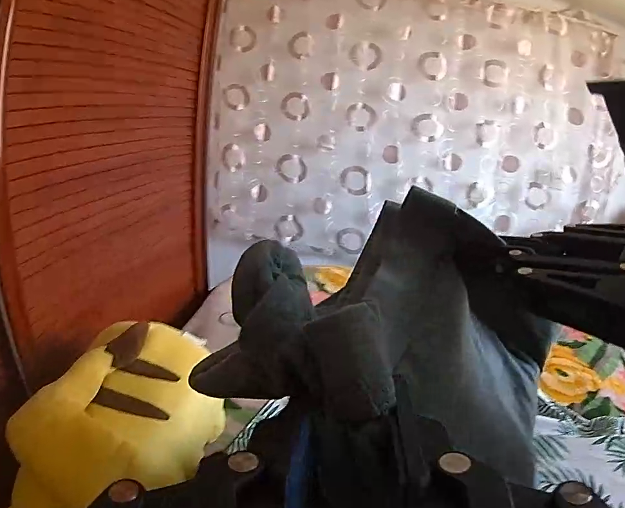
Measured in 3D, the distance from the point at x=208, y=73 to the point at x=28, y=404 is 94.1 cm.
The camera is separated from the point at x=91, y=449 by 31.0 cm.
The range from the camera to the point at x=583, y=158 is 165.0 cm.
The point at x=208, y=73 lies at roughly 100.3 cm from the camera.
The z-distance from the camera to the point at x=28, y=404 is 32.6 cm.
